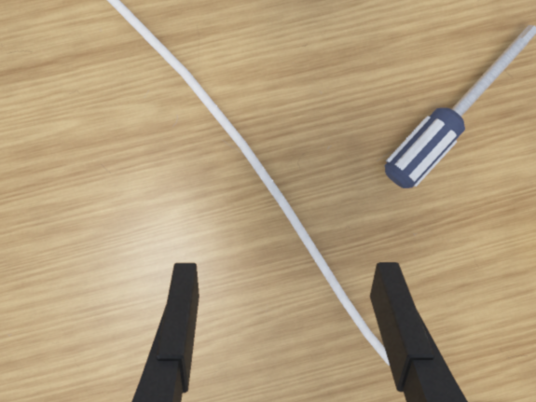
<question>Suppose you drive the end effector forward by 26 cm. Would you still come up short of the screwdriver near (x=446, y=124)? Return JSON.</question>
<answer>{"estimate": false}</answer>
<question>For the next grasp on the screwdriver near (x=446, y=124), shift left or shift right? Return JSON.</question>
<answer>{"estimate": "right"}</answer>
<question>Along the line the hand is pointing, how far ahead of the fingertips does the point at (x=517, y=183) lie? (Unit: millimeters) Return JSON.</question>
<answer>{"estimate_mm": 128}</answer>
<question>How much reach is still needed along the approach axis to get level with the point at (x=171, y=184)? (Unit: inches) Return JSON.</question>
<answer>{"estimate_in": 4.8}</answer>
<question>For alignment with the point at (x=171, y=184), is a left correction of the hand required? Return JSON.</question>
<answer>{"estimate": true}</answer>
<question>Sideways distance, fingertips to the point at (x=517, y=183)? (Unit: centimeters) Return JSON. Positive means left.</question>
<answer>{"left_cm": -14.6}</answer>
